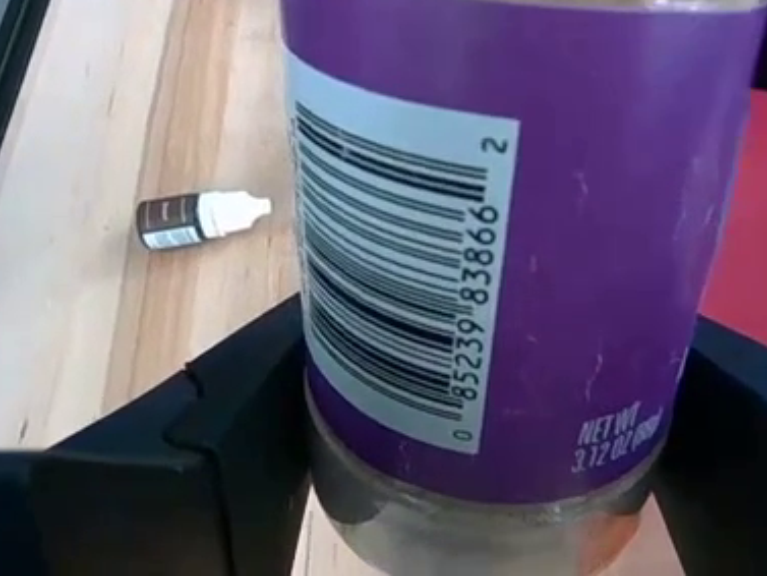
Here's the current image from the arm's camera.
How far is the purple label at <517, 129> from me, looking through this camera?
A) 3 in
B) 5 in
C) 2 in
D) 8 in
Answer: C) 2 in
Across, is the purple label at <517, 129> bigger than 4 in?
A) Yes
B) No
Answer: B) No
